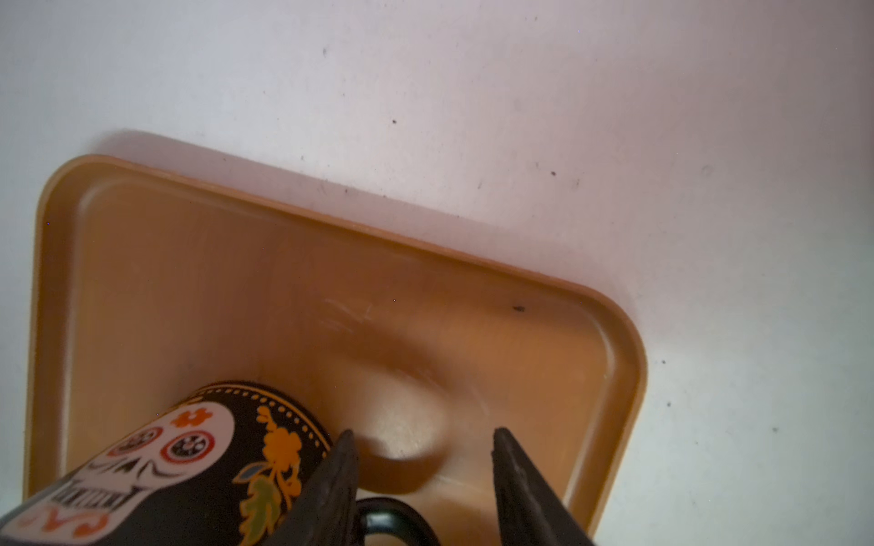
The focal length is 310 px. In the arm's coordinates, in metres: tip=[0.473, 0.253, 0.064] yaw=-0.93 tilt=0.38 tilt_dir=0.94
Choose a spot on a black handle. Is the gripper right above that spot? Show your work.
Black handle: pixel (387, 515)
Where the gripper would land: (427, 378)
Error right in the image ≈ -0.015 m
Error up in the image ≈ -0.051 m
Image right, in the arm's axes = (cos(yaw), sin(yaw)) = (cos(-0.93), sin(-0.93)) = (0.598, -0.802)
Image up, in the arm's axes = (-sin(yaw), cos(yaw)) = (0.802, 0.598)
Move = error right · image right + error up · image up = -0.015 · (0.598, -0.802) + (-0.051) · (0.802, 0.598) = (-0.050, -0.018) m
Goal = tip + move = (0.473, 0.253) + (-0.050, -0.018) = (0.423, 0.235) m
Length of the move = √((-0.050)² + (-0.018)²) = 0.053 m
Lined up (within 0.02 m)? 0.053 ≥ 0.02, so no
